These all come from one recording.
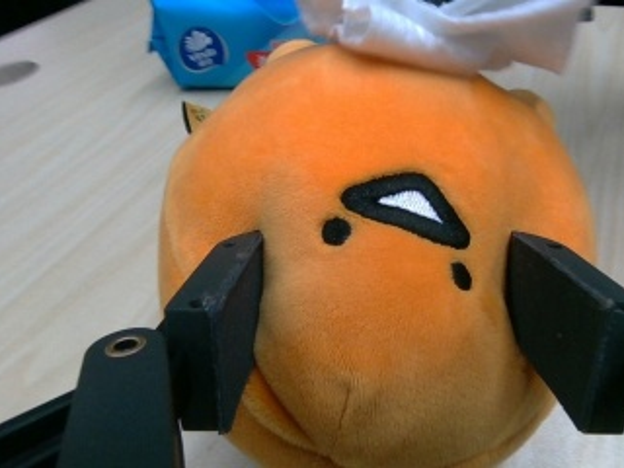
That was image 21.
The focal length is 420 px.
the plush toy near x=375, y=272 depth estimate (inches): 3.2
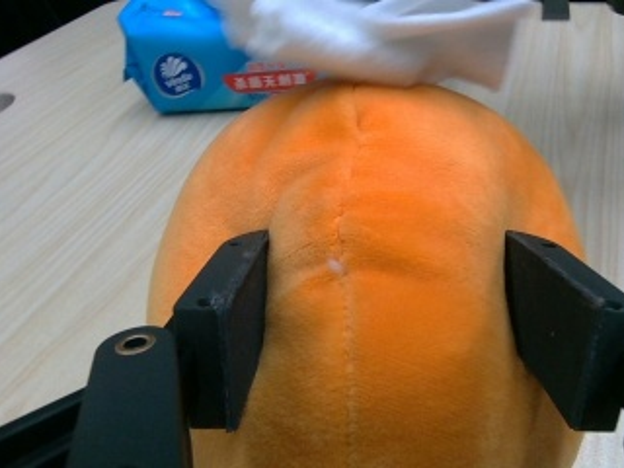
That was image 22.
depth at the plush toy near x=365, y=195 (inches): 3.3
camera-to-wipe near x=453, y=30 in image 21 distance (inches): 4.2
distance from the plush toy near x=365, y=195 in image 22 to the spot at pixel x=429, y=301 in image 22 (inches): 0.9
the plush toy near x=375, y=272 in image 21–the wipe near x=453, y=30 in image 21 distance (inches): 2.7
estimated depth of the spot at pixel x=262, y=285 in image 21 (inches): 3.5
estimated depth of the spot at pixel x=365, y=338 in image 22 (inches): 2.9
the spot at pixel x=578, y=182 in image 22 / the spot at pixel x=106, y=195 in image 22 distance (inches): 10.3
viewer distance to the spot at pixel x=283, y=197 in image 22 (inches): 3.6
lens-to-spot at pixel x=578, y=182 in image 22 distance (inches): 7.9
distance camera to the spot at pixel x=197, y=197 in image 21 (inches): 3.8
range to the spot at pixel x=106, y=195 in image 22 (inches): 10.2
